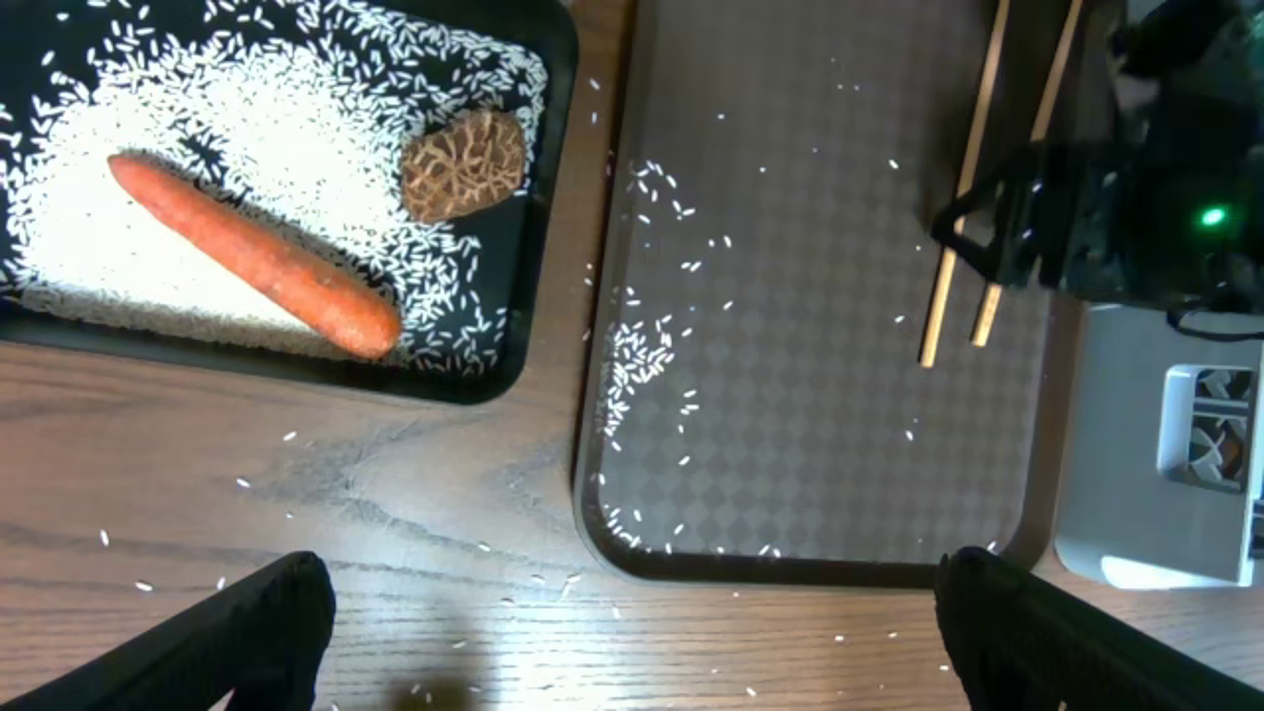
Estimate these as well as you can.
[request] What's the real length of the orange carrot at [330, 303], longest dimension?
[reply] 14.0 cm
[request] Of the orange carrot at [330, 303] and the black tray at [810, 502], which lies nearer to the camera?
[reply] the orange carrot
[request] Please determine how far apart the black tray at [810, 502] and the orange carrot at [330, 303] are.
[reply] 26.8 cm
